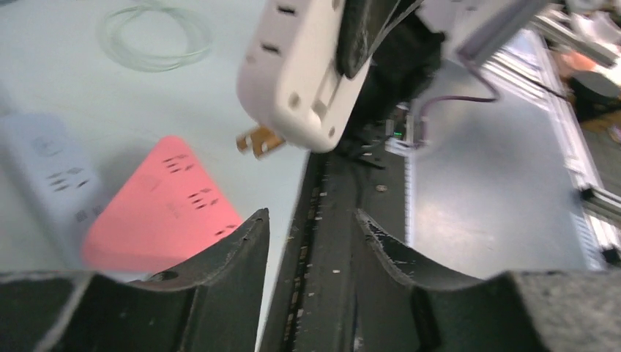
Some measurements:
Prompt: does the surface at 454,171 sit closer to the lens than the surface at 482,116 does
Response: Yes

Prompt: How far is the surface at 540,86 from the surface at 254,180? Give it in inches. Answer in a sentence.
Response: The surface at 540,86 and the surface at 254,180 are 31.2 inches apart.

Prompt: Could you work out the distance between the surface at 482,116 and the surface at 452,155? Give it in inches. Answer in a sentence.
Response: The surface at 482,116 and the surface at 452,155 sit about 6.4 inches from each other.

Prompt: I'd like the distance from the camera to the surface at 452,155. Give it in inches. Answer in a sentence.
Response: The surface at 452,155 lies at roughly 20.1 inches from the camera.

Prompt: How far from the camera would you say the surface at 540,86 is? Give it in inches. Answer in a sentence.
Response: Judging by eye, the surface at 540,86 is 30.6 inches from the camera.

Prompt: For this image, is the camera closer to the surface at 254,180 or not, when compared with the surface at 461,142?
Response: Yes

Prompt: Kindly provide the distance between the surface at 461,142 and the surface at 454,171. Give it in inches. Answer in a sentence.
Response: From the surface at 461,142 to the surface at 454,171 it is 3.0 inches.

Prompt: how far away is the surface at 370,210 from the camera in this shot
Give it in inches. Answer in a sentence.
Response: The distance between the lens and the surface at 370,210 is 15.4 inches.

